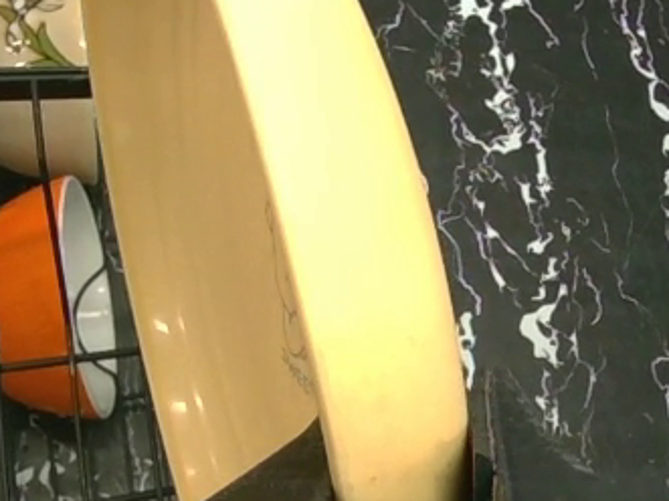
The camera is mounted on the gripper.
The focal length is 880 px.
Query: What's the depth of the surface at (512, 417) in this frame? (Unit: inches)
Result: 4.5 in
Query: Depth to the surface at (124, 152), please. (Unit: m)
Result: 0.246 m
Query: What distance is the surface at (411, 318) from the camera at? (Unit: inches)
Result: 3.7 in
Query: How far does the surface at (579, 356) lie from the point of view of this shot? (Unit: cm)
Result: 56.2 cm
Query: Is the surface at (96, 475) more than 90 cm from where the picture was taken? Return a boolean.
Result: false
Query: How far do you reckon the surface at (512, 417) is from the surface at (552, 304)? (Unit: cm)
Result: 47.6 cm
